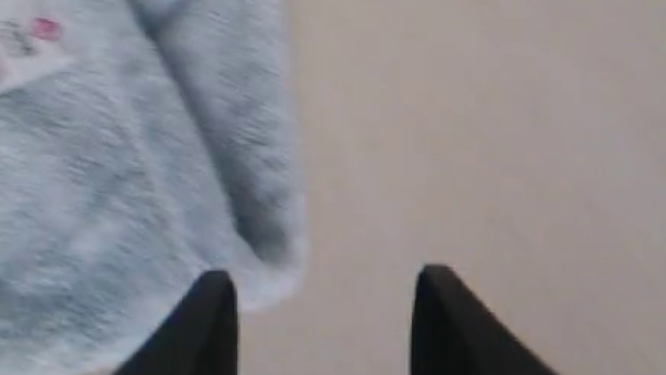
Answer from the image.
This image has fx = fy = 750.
camera depth of the towel @ (x=40, y=170) - 23.0 cm
the towel @ (x=40, y=170) sideways distance from gripper - left: 8.5 cm
